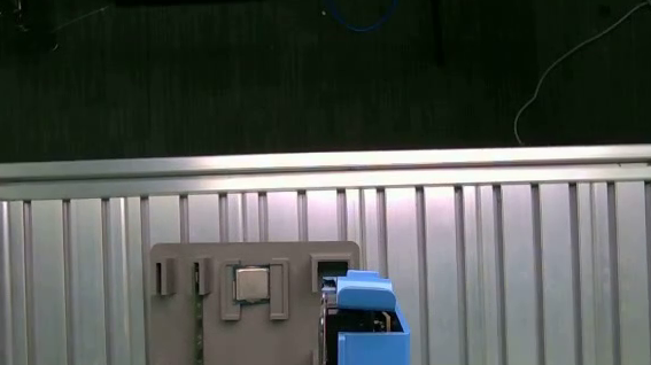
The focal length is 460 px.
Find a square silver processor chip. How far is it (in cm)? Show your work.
Position in the image: (252, 279)
Endpoints: (235, 284), (268, 284)
Apparent size = 268 − 235 = 33 px
True size ≈ 3.1 cm
Distance = focal length × true size / apparent size = 460 × 3.1 / 33 = 43.2 cm
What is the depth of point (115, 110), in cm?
126.6
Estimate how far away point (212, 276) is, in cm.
44.2
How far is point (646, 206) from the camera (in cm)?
46.4
